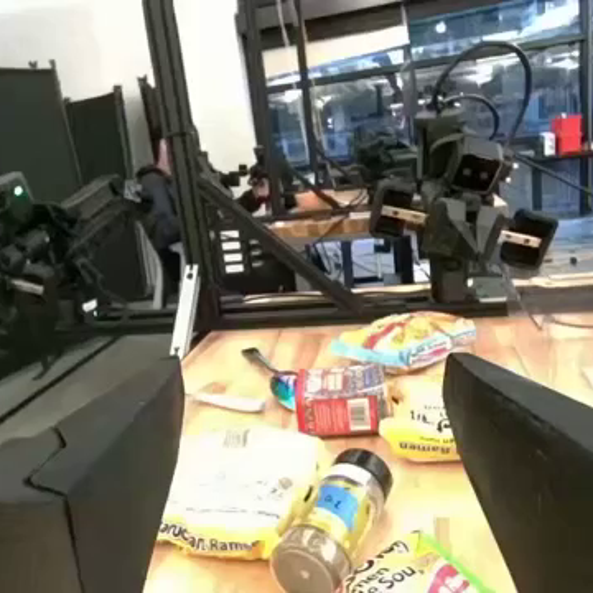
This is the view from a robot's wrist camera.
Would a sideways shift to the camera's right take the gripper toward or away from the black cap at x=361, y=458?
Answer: Toward.
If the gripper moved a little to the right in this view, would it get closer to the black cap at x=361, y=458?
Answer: Yes.
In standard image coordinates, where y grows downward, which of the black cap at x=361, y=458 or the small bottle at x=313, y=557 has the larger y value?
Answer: The small bottle.
